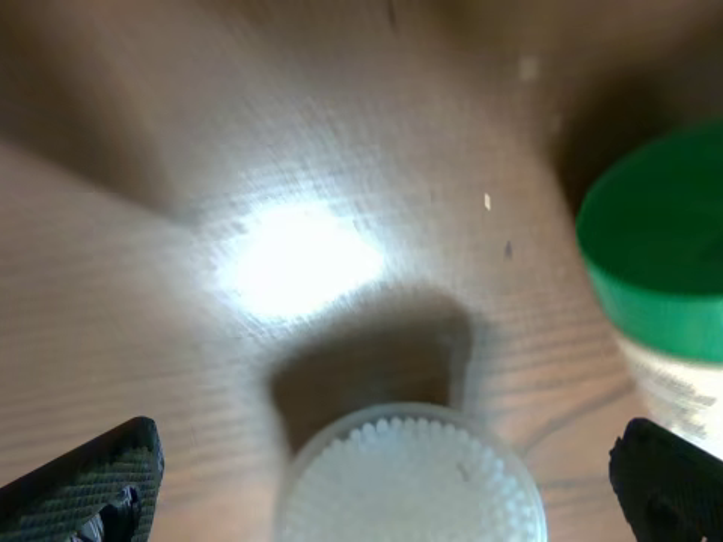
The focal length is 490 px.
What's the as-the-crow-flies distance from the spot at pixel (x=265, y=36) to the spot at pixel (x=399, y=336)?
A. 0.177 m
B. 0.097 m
B. 0.097 m
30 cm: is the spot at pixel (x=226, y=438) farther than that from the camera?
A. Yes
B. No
B. No
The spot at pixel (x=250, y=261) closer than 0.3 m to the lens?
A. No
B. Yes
B. Yes
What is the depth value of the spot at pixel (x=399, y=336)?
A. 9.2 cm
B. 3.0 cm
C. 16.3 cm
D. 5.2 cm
C. 16.3 cm
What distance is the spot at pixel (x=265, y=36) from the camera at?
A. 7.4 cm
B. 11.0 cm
B. 11.0 cm
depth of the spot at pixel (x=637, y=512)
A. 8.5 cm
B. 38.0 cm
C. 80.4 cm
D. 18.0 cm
A. 8.5 cm
